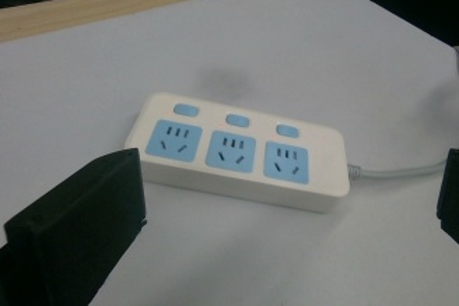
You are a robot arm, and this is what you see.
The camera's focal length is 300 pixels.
**Question:** I need the length of the power strip. I need it in inches.
**Answer:** It's 6.6 inches long.

**Question:** I'd like the distance from the camera to the power strip. I need it in inches.
**Answer:** Maybe 9.0 inches.

**Question:** need width of the power strip
I need it in inches.
**Answer:** That'd be about 2.9 inches.

